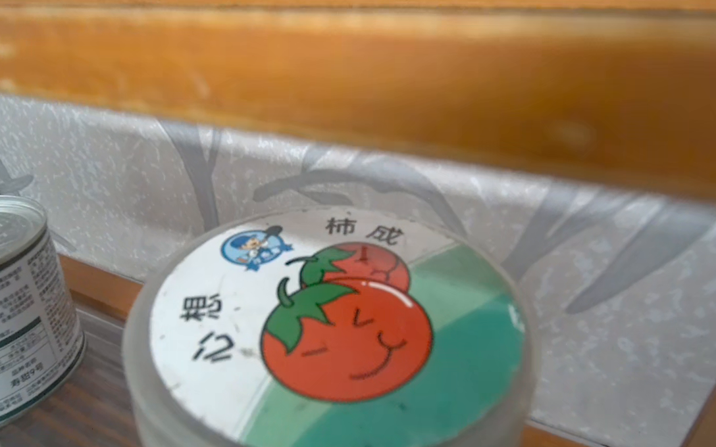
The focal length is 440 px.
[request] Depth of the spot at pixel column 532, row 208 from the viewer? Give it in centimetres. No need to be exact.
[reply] 33
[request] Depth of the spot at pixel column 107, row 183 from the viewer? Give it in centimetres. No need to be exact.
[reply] 49
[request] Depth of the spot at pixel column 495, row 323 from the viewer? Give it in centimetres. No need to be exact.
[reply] 9
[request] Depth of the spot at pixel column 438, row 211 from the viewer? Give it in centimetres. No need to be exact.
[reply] 36
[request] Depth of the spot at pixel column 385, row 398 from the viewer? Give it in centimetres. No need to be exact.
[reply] 7
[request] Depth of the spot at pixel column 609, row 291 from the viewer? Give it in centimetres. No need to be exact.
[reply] 33
